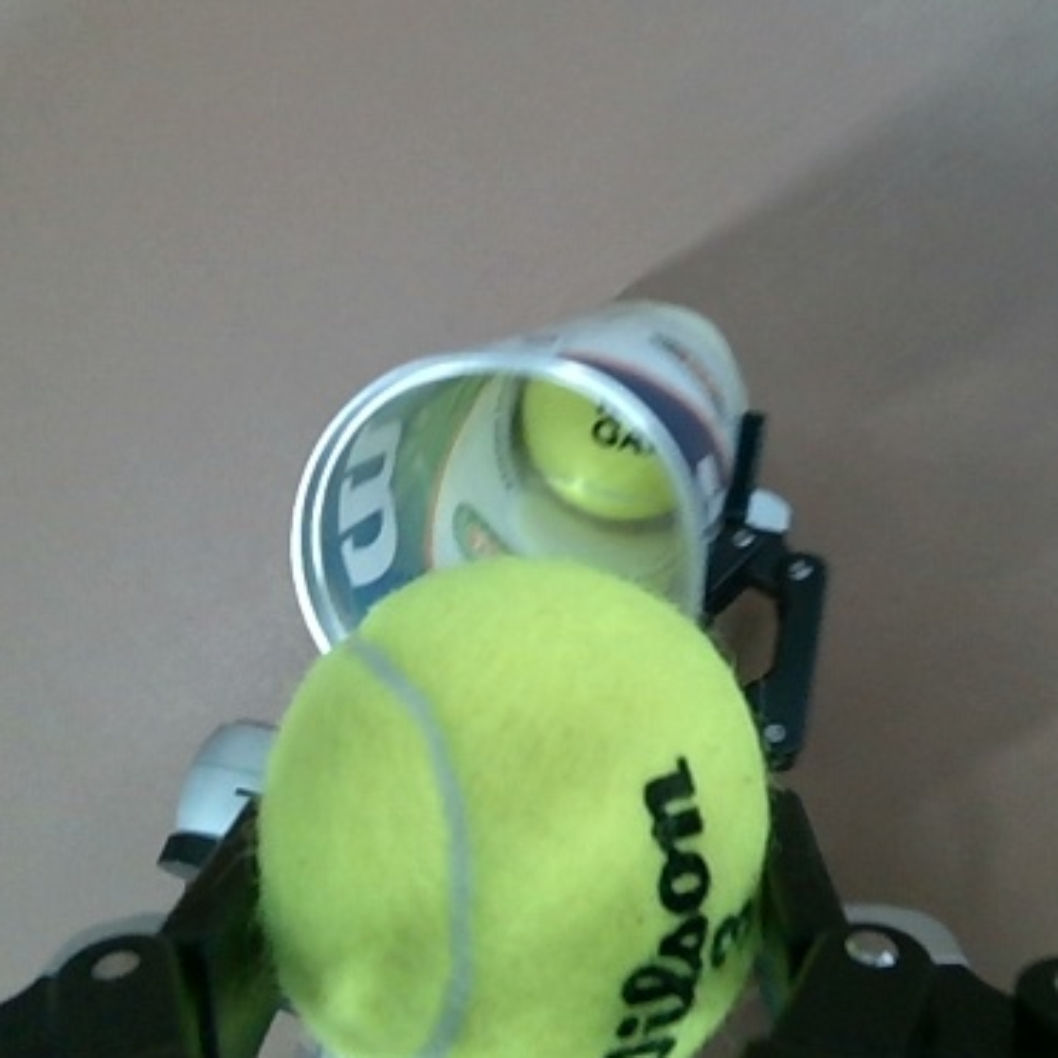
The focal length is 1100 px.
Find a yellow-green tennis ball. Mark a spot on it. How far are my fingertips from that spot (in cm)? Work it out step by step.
Where the fingertips would meet: pixel (522, 837), depth ≈ 16.4 cm
Yellow-green tennis ball: pixel (516, 794), depth ≈ 12.2 cm
Ahead = object depth − fingertip depth = 12.2 − 16.4 = -4.2 cm
Right of the fingertips ≈ 0.2 cm
Down from the fingertips ≈ -2.0 cm
Total distance = √(ahead² + right² + down²) = √((-4.2)² + 0.2² + (-2.0)²) = 4.7 cm
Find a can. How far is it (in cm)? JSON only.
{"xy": [422, 482], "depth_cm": 24.1}
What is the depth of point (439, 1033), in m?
0.119
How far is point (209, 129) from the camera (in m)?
0.408
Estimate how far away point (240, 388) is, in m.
0.424
